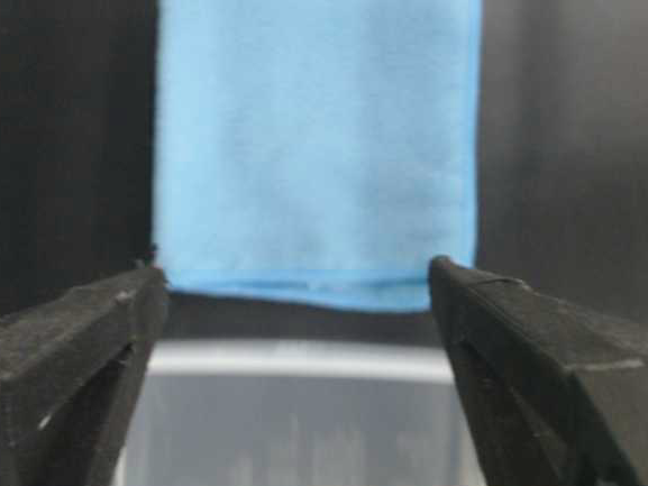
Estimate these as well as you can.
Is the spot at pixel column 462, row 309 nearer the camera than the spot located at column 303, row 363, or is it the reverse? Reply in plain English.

Between the spot at pixel column 462, row 309 and the spot located at column 303, row 363, the one that comes first in depth is the spot at pixel column 462, row 309.

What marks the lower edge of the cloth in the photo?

A darker blue band

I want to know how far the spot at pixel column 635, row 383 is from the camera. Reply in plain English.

Seen from the camera, the spot at pixel column 635, row 383 lies at a depth of 3.3 inches.

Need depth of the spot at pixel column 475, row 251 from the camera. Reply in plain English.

Looking through the camera, the spot at pixel column 475, row 251 is about 13.4 inches away.

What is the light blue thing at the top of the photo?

It looks like a piece of cloth, such as a towel.

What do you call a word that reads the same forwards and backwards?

A palindrome

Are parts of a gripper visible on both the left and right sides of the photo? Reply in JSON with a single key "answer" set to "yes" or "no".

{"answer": "yes"}

